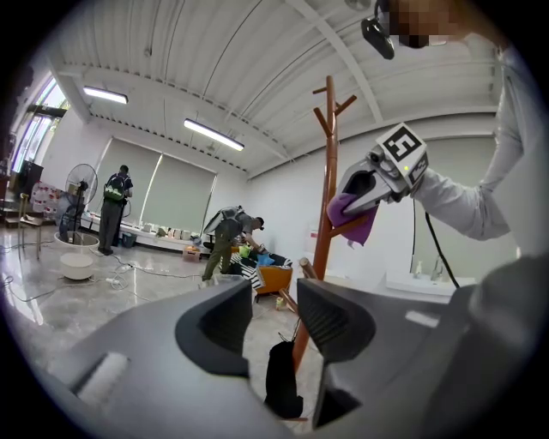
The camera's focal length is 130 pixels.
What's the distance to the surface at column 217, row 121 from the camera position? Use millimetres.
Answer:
The depth is 1726 mm.
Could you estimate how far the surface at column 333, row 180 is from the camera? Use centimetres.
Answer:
Approximately 30.2 cm.
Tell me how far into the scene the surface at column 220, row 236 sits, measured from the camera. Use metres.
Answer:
Estimated at 1.890 m.
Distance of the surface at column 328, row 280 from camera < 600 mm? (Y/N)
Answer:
N
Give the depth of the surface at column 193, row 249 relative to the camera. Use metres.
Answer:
Around 2.635 m.
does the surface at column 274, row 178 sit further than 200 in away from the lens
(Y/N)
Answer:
N
